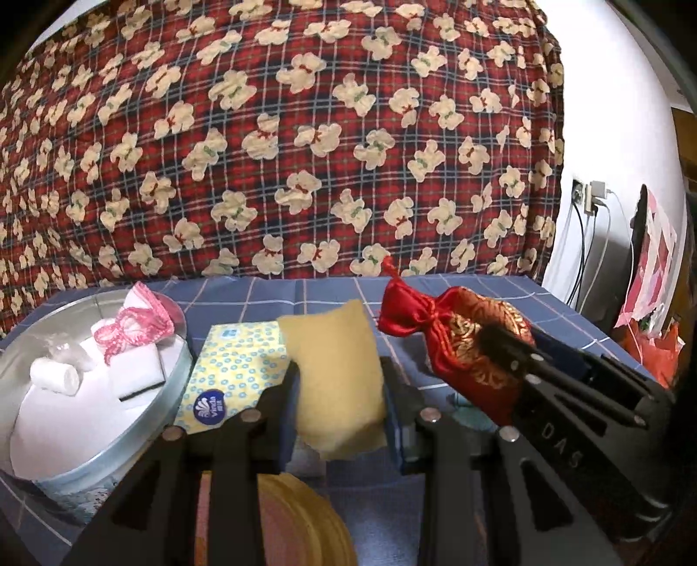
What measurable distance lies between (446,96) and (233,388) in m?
0.550

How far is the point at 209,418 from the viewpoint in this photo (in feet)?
0.419

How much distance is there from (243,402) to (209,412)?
2.2 centimetres

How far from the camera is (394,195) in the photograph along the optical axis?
44.0 cm

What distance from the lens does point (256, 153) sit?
352 millimetres

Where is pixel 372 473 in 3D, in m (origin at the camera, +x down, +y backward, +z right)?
(0.119, -0.151, 0.022)

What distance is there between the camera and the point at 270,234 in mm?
425

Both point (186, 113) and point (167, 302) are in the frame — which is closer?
point (167, 302)

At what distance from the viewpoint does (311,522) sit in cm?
8.3

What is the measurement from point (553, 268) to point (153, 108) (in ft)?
3.258

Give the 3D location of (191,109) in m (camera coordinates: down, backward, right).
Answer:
(-0.293, -0.287, -0.231)

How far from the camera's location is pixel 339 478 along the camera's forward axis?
0.482 ft

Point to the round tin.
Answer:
(130, 418)

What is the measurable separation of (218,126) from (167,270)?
0.267 m

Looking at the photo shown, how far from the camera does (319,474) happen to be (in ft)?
0.481

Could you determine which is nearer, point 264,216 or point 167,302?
point 167,302

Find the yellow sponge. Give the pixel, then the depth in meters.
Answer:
(333, 375), 0.102 meters

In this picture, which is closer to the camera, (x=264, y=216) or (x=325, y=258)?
(x=264, y=216)

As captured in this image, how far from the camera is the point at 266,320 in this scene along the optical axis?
0.332 meters
